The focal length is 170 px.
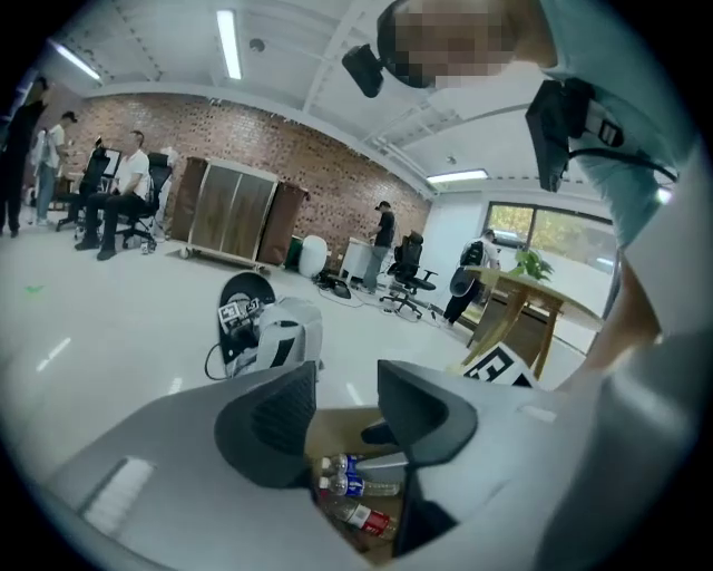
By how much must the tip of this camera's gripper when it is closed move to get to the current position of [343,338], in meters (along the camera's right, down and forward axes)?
(-0.093, 0.348, 1.120)

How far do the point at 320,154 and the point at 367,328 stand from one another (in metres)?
3.036

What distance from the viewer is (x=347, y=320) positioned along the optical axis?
1.549m

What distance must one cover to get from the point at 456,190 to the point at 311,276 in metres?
3.789

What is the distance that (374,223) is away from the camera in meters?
3.503

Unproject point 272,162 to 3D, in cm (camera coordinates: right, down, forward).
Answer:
(-138.2, -205.6, 229.7)

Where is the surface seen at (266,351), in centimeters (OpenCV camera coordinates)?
(-24.1, 18.3, 41.5)

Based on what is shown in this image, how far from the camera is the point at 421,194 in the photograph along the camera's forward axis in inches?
150.21

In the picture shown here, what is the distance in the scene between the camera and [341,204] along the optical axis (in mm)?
3057

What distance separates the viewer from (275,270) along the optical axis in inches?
88.92

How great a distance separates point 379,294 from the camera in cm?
301.7

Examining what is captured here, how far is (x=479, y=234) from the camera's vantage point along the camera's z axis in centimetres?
296.1

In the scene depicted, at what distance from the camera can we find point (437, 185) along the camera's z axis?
3.494m

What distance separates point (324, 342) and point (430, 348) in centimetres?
108.0

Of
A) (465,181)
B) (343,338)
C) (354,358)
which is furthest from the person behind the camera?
(465,181)

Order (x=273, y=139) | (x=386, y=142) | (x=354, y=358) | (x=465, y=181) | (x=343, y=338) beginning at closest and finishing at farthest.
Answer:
(x=354, y=358)
(x=343, y=338)
(x=273, y=139)
(x=386, y=142)
(x=465, y=181)

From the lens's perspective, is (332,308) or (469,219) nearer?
(332,308)

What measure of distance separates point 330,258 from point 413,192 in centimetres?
260.0

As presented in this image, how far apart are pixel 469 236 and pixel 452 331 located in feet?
7.055

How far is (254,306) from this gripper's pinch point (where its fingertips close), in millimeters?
673

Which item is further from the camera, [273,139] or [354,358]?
[273,139]

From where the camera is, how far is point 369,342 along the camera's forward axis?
4.234ft

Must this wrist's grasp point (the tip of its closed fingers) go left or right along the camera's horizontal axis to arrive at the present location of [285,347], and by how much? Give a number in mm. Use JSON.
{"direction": "left", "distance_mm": 209}

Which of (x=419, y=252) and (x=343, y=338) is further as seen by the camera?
(x=419, y=252)

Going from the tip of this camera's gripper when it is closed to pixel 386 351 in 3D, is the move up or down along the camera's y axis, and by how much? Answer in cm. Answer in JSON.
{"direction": "down", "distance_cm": 46.3}

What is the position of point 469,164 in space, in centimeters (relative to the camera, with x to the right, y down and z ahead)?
(219.8, -231.8, 247.0)

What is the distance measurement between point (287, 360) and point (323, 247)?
92.50 inches
